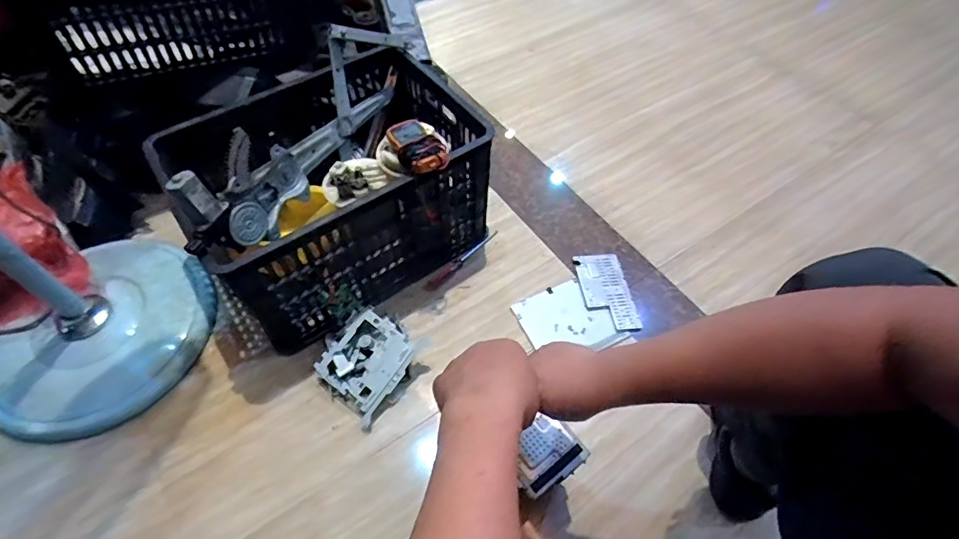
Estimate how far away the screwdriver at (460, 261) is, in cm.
100.8
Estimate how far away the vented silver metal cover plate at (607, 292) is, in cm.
97.8
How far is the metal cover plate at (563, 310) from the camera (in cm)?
93.9
